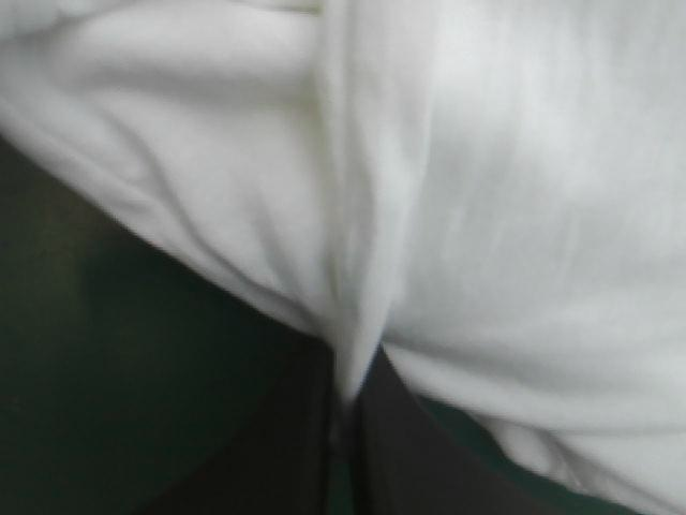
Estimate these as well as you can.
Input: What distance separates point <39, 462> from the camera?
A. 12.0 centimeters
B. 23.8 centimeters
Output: A
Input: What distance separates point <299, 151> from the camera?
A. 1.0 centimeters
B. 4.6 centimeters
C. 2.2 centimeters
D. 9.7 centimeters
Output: D
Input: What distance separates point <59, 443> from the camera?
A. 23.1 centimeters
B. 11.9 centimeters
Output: B
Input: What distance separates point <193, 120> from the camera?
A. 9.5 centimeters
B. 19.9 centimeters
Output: A
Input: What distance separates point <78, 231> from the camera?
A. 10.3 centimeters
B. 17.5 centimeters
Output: A
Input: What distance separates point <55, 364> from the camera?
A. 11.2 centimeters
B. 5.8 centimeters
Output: A
